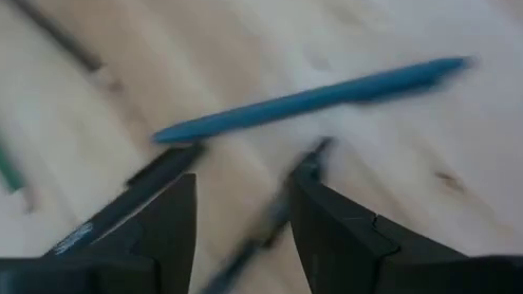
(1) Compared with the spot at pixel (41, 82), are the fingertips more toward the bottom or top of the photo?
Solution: Bottom.
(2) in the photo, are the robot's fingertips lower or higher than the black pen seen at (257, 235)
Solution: Higher.
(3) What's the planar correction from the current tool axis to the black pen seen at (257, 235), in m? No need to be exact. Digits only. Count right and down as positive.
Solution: (0.01, 0.04)
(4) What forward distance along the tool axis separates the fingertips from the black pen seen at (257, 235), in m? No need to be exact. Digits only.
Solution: 0.03
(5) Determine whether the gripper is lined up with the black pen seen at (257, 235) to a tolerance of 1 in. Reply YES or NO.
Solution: NO.
